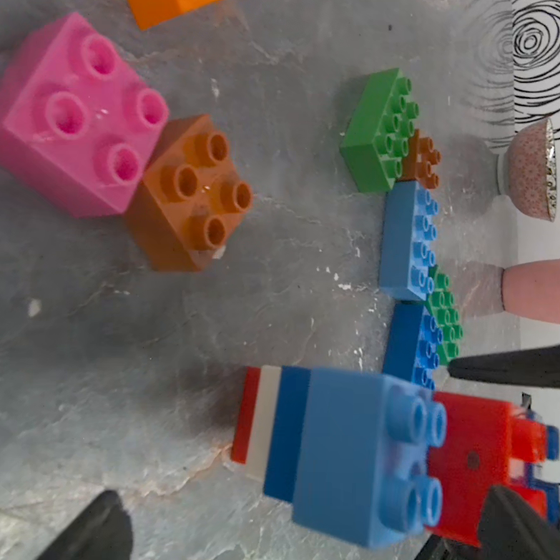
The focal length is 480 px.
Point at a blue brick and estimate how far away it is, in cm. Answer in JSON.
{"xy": [367, 495], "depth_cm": 10.1}
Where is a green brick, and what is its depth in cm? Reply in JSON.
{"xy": [386, 113], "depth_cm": 25.6}
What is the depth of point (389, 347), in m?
0.289
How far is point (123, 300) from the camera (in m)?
0.137
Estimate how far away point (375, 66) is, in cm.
29.2
